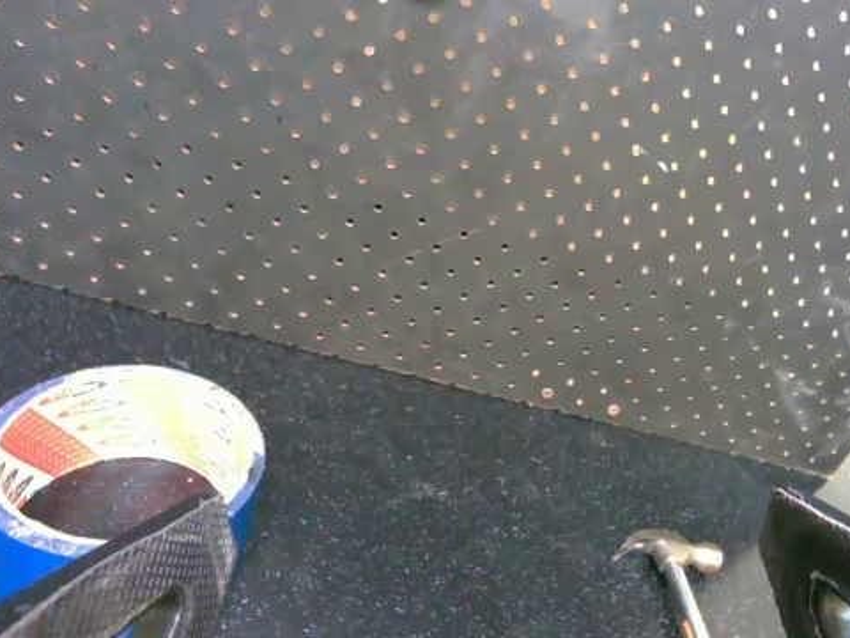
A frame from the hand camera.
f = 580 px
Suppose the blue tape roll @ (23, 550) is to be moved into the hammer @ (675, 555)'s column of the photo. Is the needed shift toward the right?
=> Yes.
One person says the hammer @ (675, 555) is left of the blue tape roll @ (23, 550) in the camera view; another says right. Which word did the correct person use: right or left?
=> Right.
